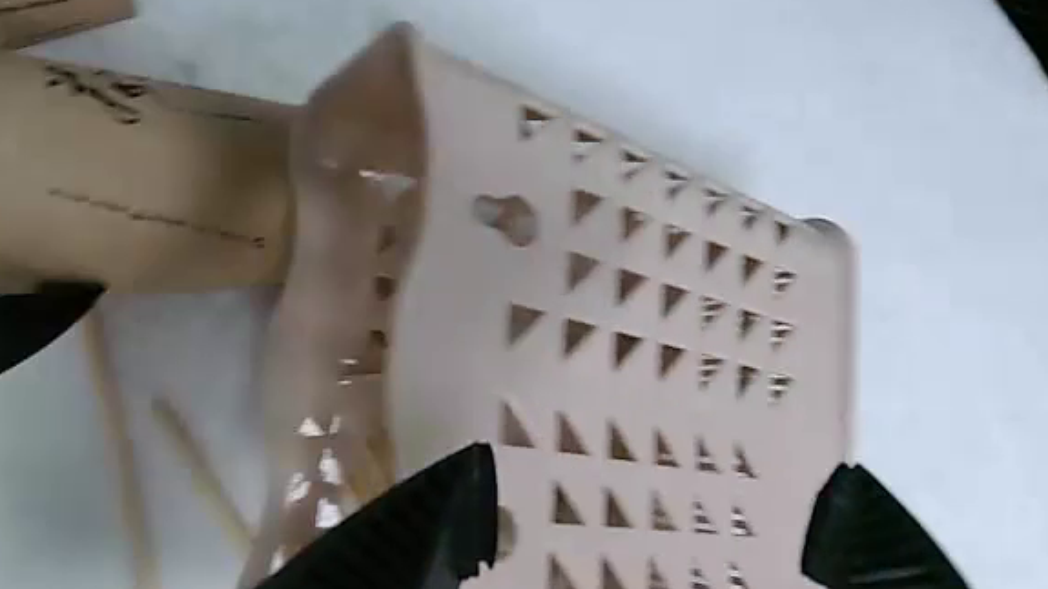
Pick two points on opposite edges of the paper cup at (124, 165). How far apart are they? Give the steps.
Actual size ≈ 5.6 cm
Opposite edges: (124, 77), (124, 290)
Size in pixels = 290 - 77 = 213 px
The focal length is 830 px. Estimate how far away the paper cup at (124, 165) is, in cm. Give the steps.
Distance = focal length × actual size / size in pixels = 830 × 5.6 / 213 = 21.8 cm
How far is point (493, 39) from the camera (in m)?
0.312
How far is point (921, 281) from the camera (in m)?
0.343
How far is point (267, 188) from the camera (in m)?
0.229
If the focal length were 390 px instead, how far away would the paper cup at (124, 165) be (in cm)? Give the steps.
Distance = focal length × actual size / size in pixels = 390 × 5.6 / 213 = 10.3 cm
